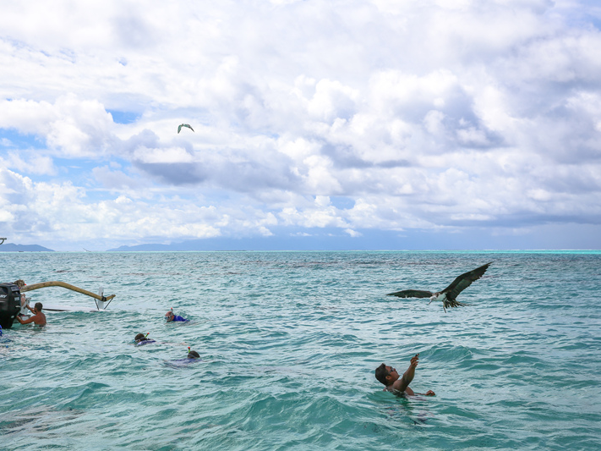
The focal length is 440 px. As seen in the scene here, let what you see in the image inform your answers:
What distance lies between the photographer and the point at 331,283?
45.7 metres

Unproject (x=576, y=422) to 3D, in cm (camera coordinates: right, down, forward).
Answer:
(559, 400, 872)

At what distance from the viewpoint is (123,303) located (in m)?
30.3

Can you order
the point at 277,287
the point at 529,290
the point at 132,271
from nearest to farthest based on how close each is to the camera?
the point at 529,290
the point at 277,287
the point at 132,271

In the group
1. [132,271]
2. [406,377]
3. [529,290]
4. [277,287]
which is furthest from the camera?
[132,271]

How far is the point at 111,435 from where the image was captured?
8.71 metres

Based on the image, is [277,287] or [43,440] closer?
[43,440]

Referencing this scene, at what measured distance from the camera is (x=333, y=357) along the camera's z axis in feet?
47.6

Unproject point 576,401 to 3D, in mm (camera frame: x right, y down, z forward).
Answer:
(6346, 4057, 9899)

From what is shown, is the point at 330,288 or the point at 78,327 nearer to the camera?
the point at 78,327

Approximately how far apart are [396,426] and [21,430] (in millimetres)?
7572

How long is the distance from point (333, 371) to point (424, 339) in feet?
18.1

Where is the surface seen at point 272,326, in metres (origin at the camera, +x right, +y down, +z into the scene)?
(-1.31, 4.76, 20.72)

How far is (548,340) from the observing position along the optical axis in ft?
53.1

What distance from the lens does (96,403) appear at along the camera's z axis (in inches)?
418

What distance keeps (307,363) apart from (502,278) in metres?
41.1

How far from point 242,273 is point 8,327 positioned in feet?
143

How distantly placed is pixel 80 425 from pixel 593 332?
1840cm

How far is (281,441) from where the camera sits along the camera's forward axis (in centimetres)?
838

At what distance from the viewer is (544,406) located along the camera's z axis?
9.67 m

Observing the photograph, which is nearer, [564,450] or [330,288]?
[564,450]

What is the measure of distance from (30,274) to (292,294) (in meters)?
48.9

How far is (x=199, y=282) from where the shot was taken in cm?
4860
